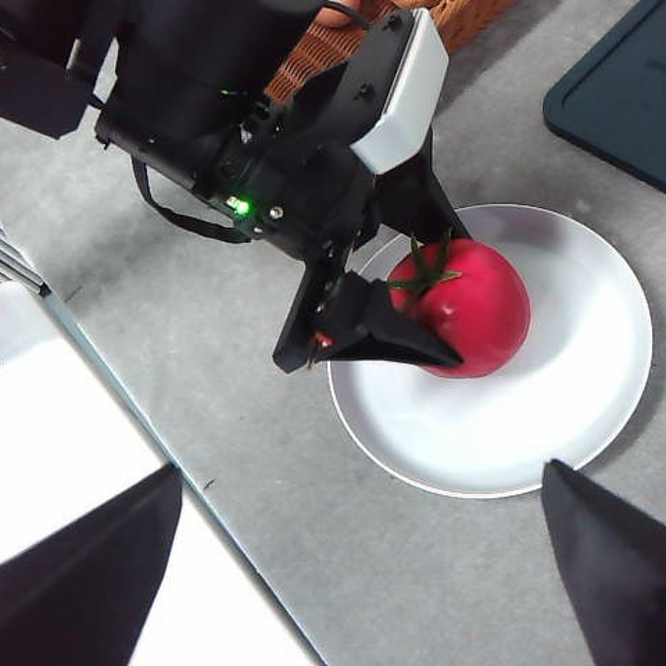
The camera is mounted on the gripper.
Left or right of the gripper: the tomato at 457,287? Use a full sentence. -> To grasp the tomato at 457,287, the jaws have to slide right.
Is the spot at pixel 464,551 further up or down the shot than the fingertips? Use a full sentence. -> In the shot, the spot at pixel 464,551 appears further down.
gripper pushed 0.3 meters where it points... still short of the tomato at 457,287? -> No.
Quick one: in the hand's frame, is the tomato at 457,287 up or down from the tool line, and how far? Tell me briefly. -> It's 0.022 meters down in the gripper's frame.
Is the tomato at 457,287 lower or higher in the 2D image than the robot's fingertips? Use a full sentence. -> In the 2D image, the tomato at 457,287 appears higher than the robot's fingertips.
